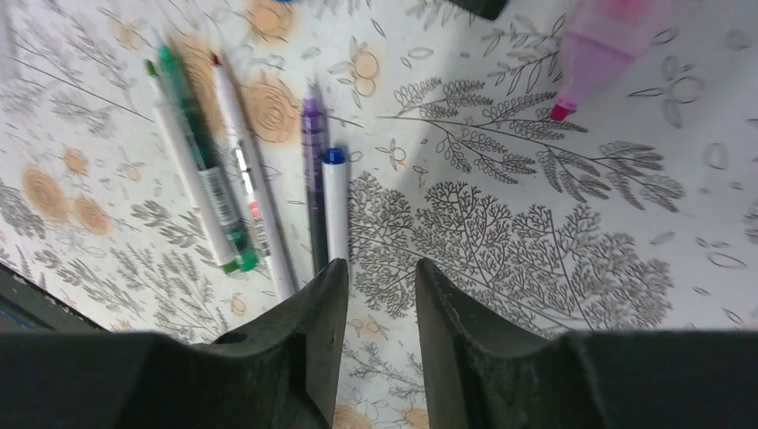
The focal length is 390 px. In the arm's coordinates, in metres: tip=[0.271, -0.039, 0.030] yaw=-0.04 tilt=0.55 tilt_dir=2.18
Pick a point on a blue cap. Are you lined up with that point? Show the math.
Blue cap: at (335, 155)
Spot straight below the gripper: (404, 232)
Offset right in the image ≈ -0.030 m
Offset up in the image ≈ 0.034 m
Image right, in the arm's axes = (cos(yaw), sin(yaw)) = (cos(-0.04), sin(-0.04)) = (0.999, -0.040)
Image up, in the arm's axes = (-sin(yaw), cos(yaw)) = (0.040, 0.999)
Move = offset right × image right + offset up × image up = -0.030 × (0.999, -0.040) + 0.034 × (0.040, 0.999) = (-0.029, 0.035) m
New position = tip + move = (0.271, -0.039) + (-0.029, 0.035) = (0.242, -0.004) m
Distance to move = √((-0.029)² + 0.035²) = 0.045 m
Lined up (within 0.02 m)? 0.045 ≥ 0.02, so no
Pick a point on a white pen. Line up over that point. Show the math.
White pen: at (164, 112)
Spot straight below the gripper: (404, 232)
Offset right in the image ≈ -0.116 m
Offset up in the image ≈ 0.049 m
Image right, in the arm's axes = (cos(yaw), sin(yaw)) = (cos(-0.04), sin(-0.04)) = (0.999, -0.040)
Image up, in the arm's axes = (-sin(yaw), cos(yaw)) = (0.040, 0.999)
Move = offset right × image right + offset up × image up = -0.116 × (0.999, -0.040) + 0.049 × (0.040, 0.999) = (-0.114, 0.054) m
New position = tip + move = (0.271, -0.039) + (-0.114, 0.054) = (0.157, 0.015) m
Distance to move = √((-0.114)² + 0.054²) = 0.126 m
Lined up to begin with (within 0.02 m)? 0.126 ≥ 0.02, so no
